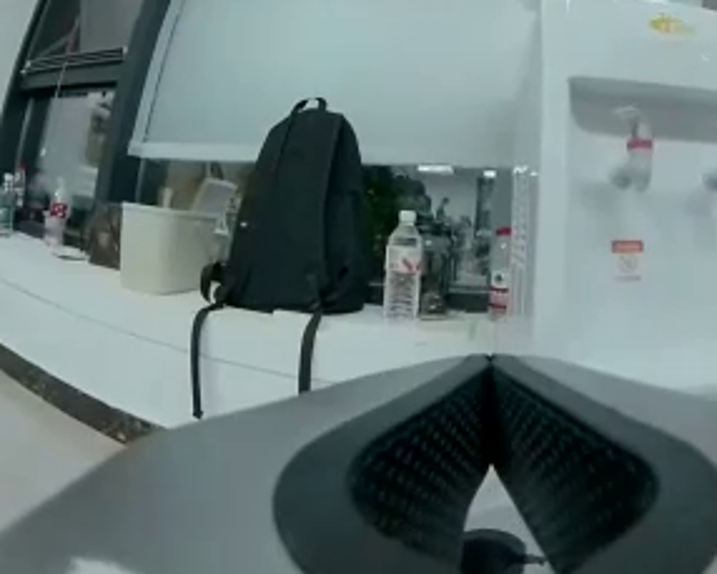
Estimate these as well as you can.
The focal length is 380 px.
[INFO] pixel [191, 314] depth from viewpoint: 86.8 cm
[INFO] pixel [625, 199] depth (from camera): 30.3 cm
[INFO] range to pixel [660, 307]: 30.6 cm
